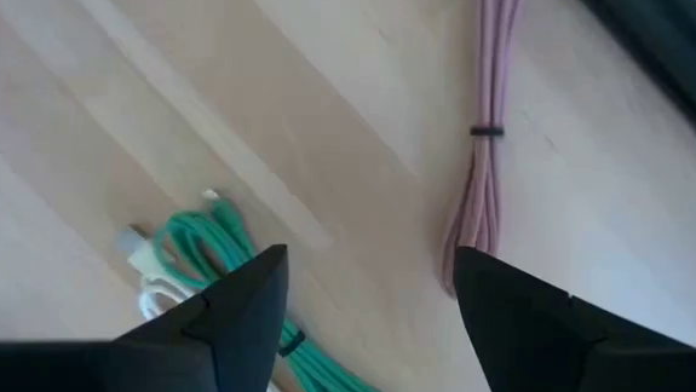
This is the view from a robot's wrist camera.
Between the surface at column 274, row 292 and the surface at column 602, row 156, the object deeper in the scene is the surface at column 602, row 156.
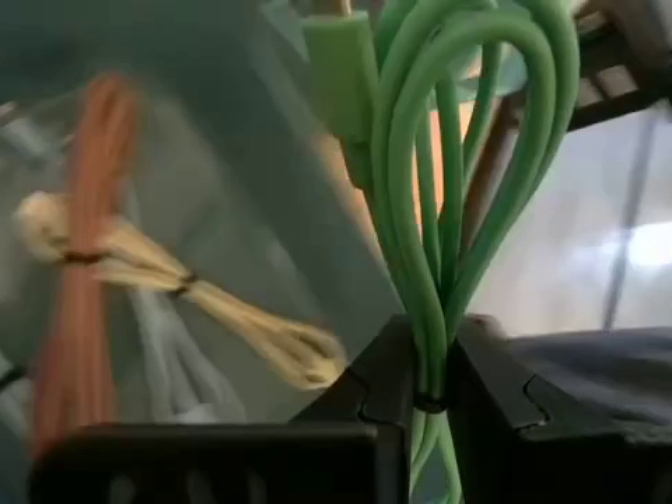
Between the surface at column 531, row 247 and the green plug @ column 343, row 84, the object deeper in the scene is the surface at column 531, row 247.
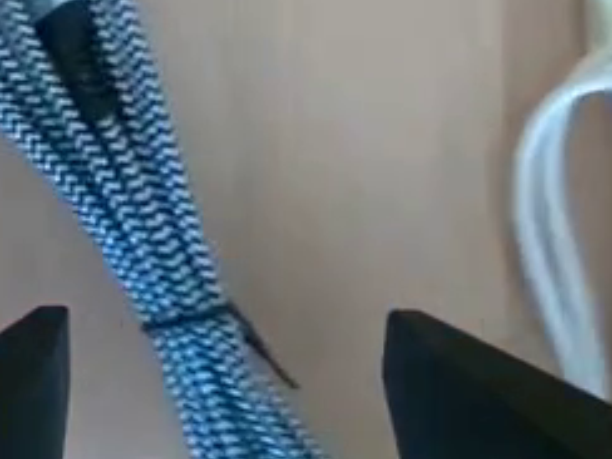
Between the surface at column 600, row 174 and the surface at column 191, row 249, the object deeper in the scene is the surface at column 600, row 174.
